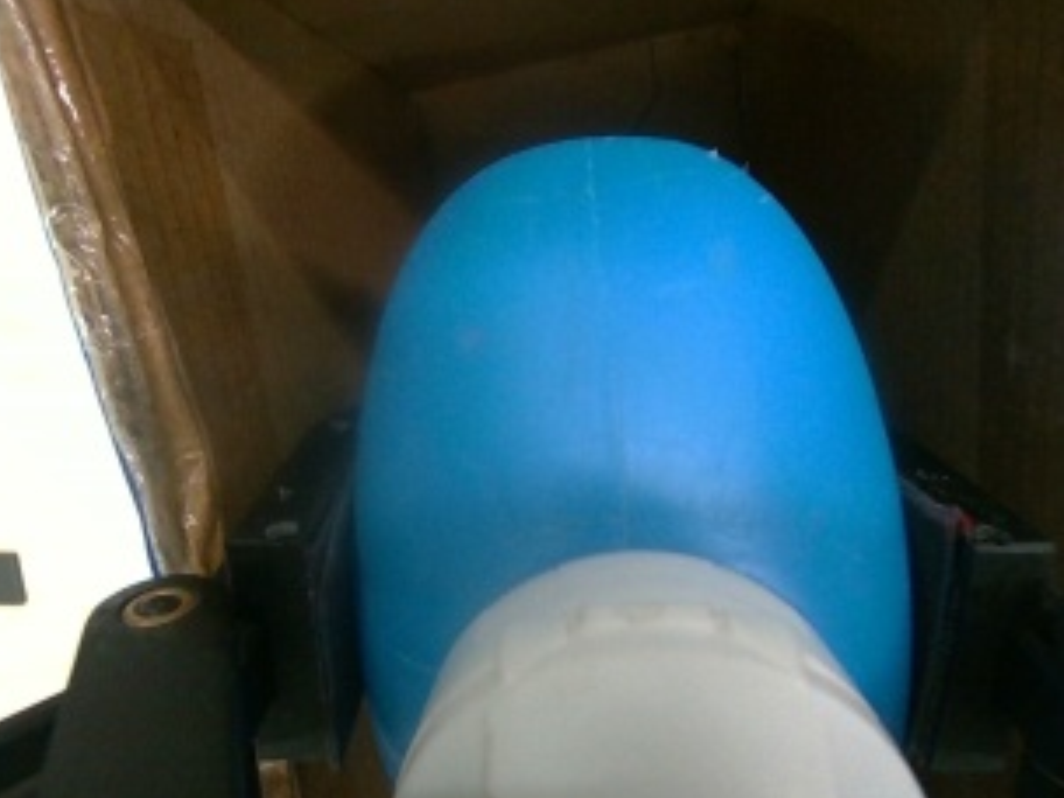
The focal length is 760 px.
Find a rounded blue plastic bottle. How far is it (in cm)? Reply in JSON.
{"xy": [621, 397], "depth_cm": 7.3}
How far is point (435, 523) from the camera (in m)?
0.08
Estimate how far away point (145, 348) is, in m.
0.08
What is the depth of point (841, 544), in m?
0.08
